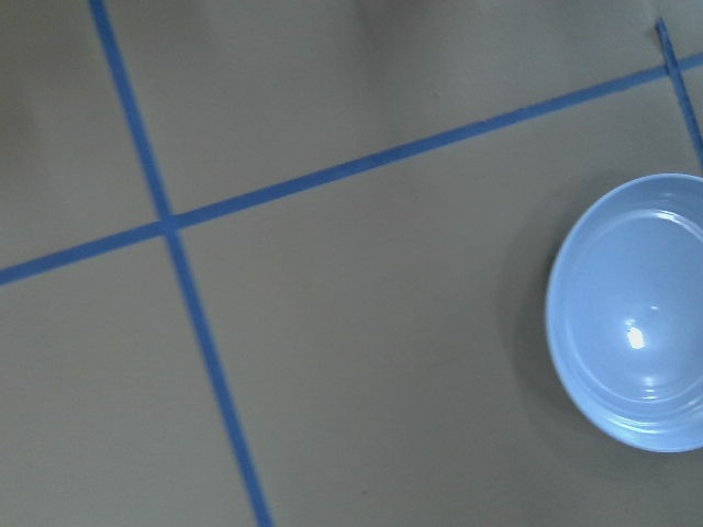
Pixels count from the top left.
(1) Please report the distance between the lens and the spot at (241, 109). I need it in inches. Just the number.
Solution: 13.6
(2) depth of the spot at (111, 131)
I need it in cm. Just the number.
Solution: 33.3
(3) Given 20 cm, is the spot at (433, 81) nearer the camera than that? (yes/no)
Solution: no
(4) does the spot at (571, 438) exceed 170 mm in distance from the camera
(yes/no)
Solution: yes
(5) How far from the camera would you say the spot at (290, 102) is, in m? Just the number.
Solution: 0.352
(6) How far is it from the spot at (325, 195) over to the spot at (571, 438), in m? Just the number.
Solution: 0.254
